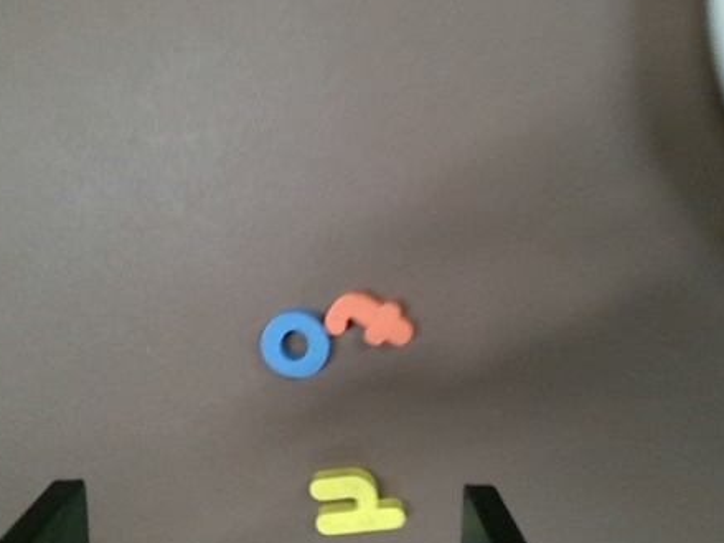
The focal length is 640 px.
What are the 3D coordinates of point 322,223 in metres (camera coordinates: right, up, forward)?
(-0.015, 0.018, 0.236)

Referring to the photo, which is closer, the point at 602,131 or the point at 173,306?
the point at 602,131

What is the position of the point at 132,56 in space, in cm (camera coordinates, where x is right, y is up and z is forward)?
(-8.5, 7.9, 23.0)

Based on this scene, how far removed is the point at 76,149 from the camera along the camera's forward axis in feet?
0.775

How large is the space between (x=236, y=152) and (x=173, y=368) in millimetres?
88

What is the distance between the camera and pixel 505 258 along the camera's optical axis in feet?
0.767

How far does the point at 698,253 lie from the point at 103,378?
0.228 m

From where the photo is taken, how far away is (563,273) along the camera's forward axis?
23.3 centimetres

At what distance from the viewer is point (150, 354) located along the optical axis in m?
0.248

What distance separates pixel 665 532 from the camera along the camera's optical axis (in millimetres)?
247

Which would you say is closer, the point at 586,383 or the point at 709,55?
the point at 709,55

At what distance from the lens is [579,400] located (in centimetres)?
24.1

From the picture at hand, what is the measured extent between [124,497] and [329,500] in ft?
0.279

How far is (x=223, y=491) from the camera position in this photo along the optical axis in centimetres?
25.5

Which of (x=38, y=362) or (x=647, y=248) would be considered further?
(x=38, y=362)

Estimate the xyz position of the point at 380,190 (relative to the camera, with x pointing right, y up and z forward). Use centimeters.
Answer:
(0.6, 2.9, 23.2)

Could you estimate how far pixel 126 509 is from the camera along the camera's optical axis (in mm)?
259

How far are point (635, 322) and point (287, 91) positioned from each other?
0.150 metres

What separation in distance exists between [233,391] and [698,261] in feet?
0.579

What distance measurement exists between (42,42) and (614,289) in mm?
229

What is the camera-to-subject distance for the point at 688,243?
0.228 metres
